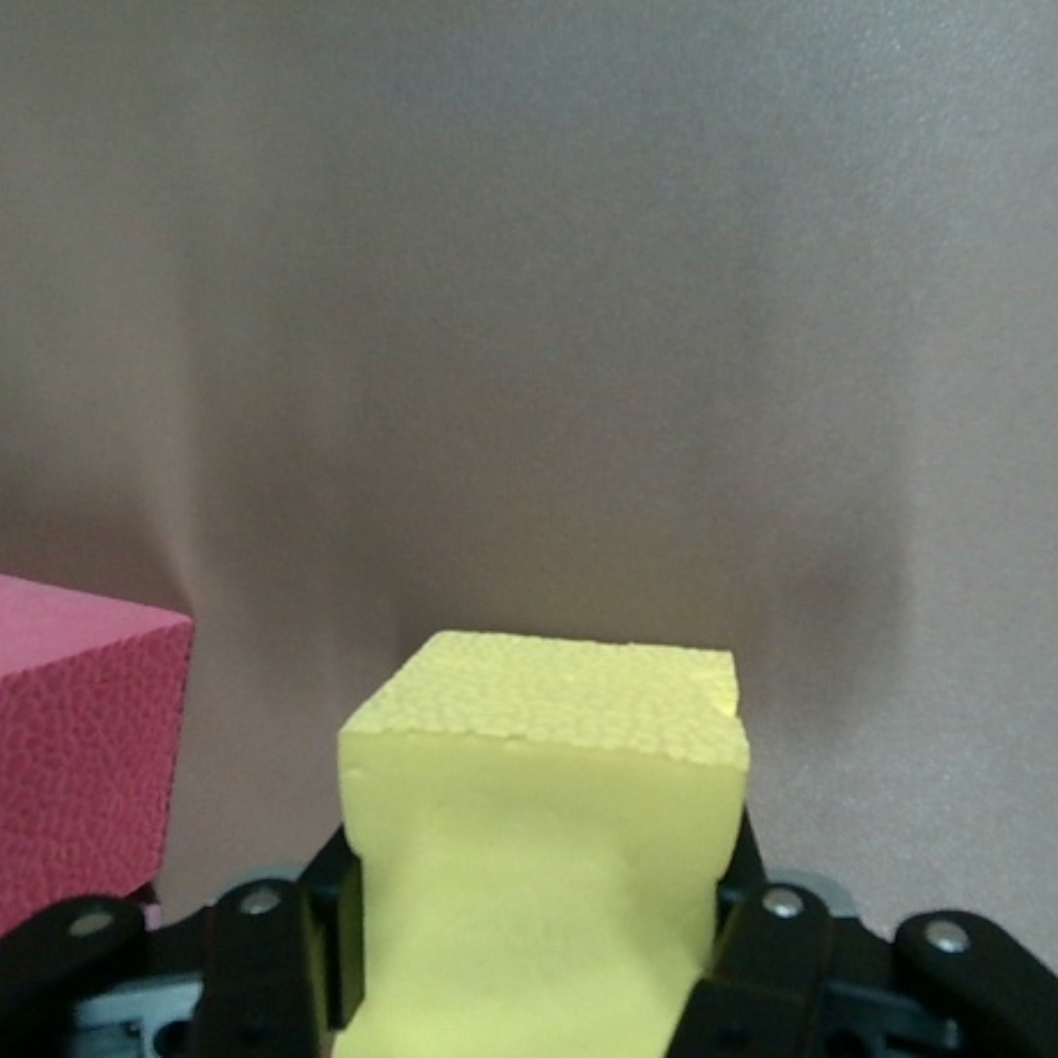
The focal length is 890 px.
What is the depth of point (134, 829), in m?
0.19
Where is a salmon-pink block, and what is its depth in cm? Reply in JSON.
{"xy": [24, 701], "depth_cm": 15.1}
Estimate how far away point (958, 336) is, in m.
0.17
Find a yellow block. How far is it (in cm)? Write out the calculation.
Location: (545, 792)
Endpoints: (352, 843), (731, 849)
Size in pixels = sqrt((731 - 352)**2 + (849 - 843)**2) = 379 px
Actual size ~ 5.3 cm
Distance = focal length * actual size / size in pixels = 890 * 5.3 / 379 = 12.4 cm
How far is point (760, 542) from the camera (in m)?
0.17
